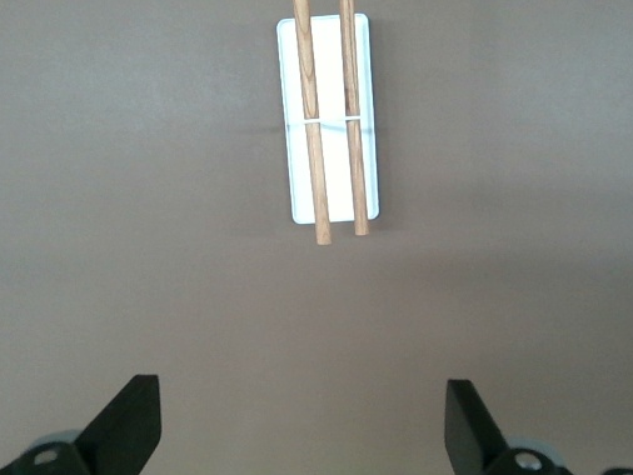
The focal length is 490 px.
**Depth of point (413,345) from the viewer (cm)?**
It's 63.7 cm away.

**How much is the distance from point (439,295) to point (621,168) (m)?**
It's about 0.273 m.

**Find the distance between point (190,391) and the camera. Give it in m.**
Approximately 0.663 m.

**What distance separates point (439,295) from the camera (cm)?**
It's 62.1 cm away.

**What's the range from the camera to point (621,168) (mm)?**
I'd say 578 mm.

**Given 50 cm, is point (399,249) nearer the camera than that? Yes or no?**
no

